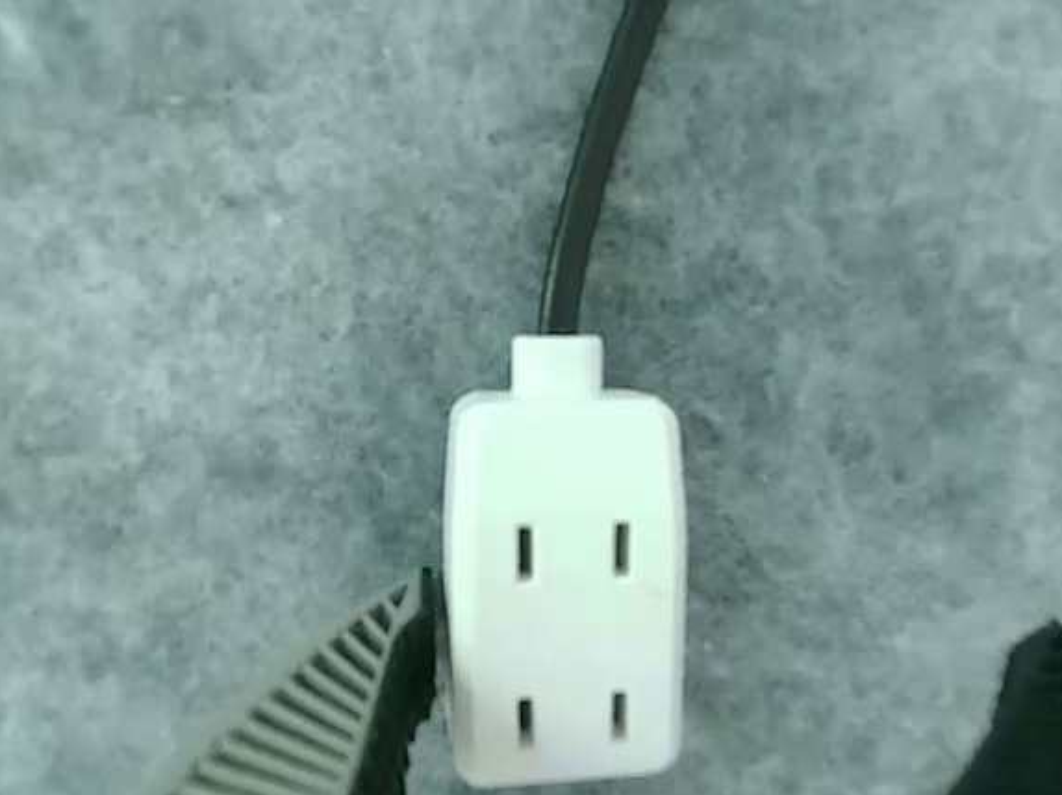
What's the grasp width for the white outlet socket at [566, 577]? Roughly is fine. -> approx. 3 cm
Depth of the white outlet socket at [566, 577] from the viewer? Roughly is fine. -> approx. 10 cm
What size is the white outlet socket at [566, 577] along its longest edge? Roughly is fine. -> approx. 5 cm
